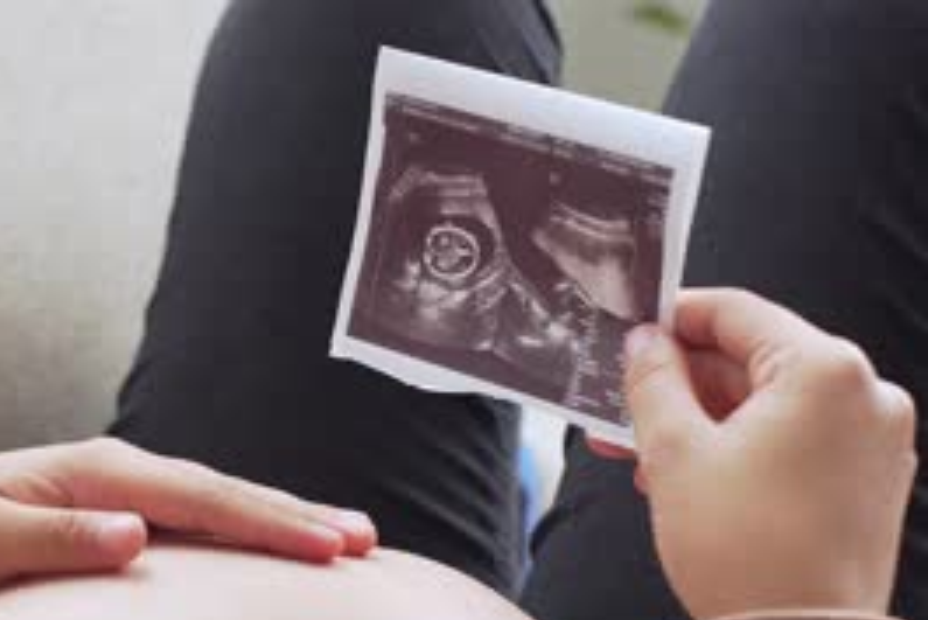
width check, the ultrasound photo at x=513, y=239 vs 2 inches: is it wider
Answer yes or no.
yes

